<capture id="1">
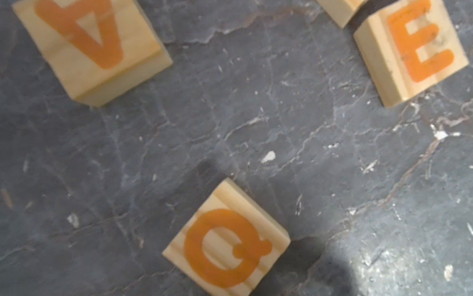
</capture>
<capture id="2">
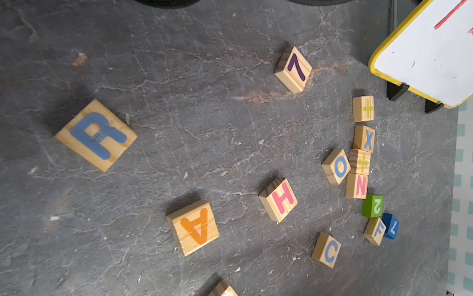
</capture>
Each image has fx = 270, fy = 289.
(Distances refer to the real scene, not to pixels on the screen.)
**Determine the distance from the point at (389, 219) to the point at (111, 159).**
14.7 inches

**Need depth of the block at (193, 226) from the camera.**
8.2 inches

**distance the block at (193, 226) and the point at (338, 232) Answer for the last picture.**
8.0 inches

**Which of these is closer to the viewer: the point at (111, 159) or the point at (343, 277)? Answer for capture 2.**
the point at (111, 159)

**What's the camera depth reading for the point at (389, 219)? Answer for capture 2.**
14.5 inches

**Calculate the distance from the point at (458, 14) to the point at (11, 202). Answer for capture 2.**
16.4 inches

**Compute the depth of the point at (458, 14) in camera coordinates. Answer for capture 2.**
10.6 inches

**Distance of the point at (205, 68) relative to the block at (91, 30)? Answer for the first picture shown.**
1.3 inches

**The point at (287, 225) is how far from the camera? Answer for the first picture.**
3.9 inches

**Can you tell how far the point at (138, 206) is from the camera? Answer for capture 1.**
4.1 inches

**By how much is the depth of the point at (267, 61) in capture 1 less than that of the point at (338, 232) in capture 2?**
8.6 inches

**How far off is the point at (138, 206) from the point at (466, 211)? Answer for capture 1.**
5.1 inches

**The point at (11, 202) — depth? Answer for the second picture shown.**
6.8 inches

